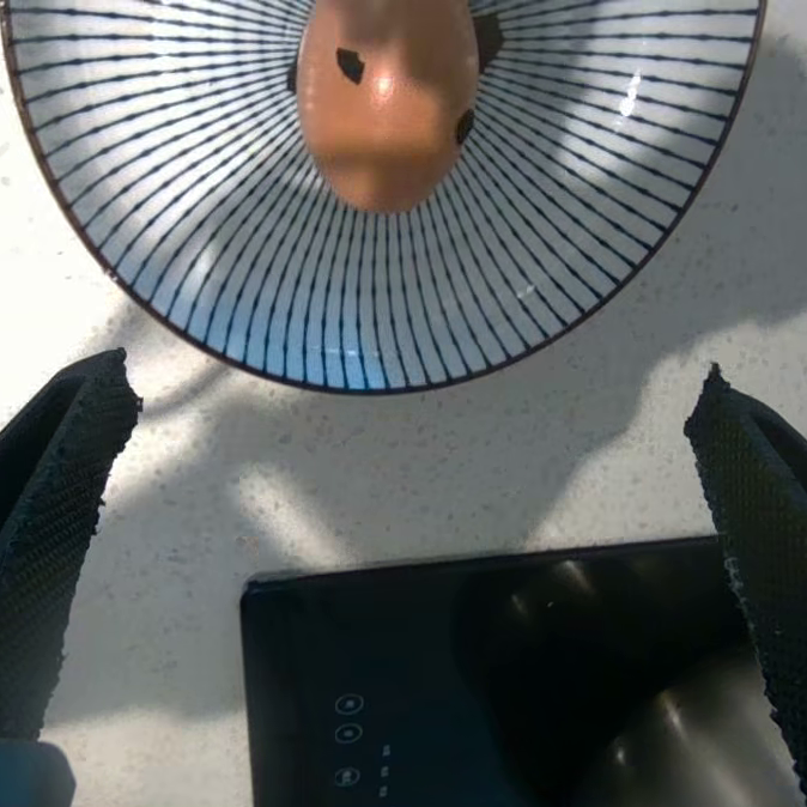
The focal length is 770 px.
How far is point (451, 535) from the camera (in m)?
0.30
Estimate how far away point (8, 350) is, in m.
0.24
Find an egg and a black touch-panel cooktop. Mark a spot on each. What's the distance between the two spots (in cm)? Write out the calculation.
Egg: at (389, 96), depth ≈ 17.3 cm
Black touch-panel cooktop: at (527, 683), depth ≈ 34.0 cm
Offset across the image ≈ 19.9 cm
Depth offset = 34.0 - 17.3 = 16.7 cm
Distance = sqrt(offset across the image^2 + depth offset^2) = sqrt(19.9^2 + 16.7^2) = 26.0 cm
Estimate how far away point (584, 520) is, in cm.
31.1
